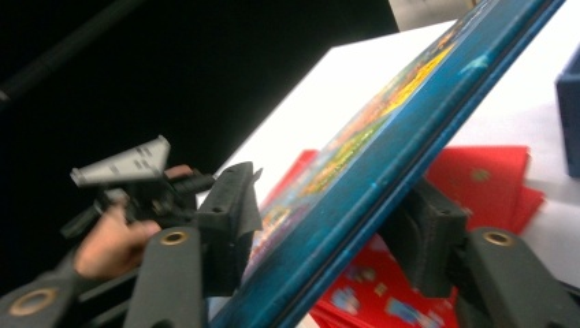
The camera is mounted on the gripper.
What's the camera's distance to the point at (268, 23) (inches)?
53.8 inches
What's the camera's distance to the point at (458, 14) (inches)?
67.9 inches
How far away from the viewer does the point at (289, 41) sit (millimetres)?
1431 millimetres
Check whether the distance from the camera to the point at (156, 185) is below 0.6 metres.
yes
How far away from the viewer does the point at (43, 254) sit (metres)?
1.010 metres
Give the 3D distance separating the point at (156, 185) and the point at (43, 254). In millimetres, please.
1043 millimetres
